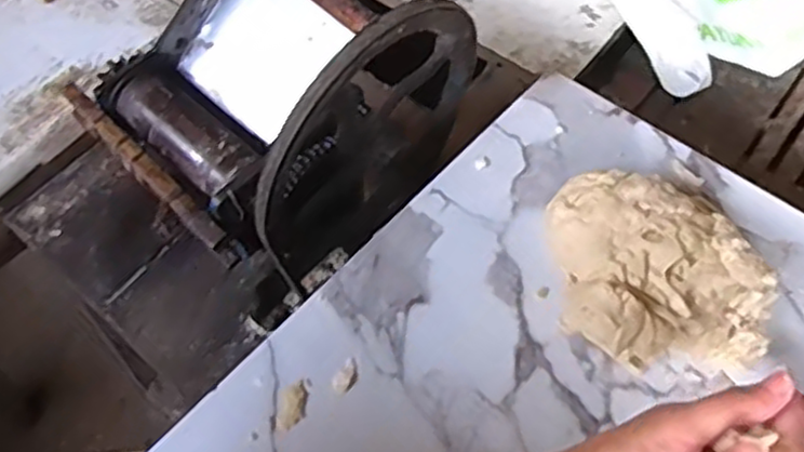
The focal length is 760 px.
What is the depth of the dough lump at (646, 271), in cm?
53.5
